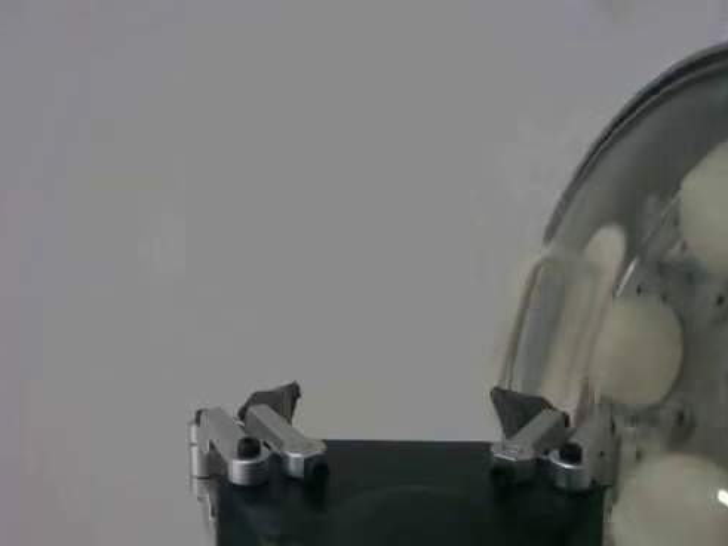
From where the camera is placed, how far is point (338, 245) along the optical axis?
0.53 metres

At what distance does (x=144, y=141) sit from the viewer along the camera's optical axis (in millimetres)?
516

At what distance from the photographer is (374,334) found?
549mm

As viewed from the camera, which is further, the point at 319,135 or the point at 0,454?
the point at 0,454

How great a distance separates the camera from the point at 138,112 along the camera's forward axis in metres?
0.51

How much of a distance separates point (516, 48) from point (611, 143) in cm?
25.9

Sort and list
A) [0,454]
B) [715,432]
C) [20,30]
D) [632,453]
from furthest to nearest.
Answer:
[0,454] → [20,30] → [632,453] → [715,432]

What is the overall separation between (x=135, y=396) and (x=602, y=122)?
60.5 centimetres

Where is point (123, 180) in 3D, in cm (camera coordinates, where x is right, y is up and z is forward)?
(-25.5, 9.8, 52.2)

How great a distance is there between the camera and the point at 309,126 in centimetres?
51.5

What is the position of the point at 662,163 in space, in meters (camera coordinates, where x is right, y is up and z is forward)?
(0.191, 0.070, 0.305)

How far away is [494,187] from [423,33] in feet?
0.58

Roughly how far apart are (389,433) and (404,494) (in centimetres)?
45.0

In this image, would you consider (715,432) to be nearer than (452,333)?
Yes

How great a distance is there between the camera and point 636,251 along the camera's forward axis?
1.140 ft

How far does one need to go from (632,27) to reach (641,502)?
1.559ft

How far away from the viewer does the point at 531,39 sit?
1.674ft

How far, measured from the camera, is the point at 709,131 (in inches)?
10.83

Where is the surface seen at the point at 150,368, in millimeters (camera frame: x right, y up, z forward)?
(-242, -109, 557)

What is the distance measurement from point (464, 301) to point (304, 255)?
0.18 metres

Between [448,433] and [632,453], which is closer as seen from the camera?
[632,453]

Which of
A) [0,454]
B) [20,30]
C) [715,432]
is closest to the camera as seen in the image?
[715,432]

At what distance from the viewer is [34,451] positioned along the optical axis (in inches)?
22.23
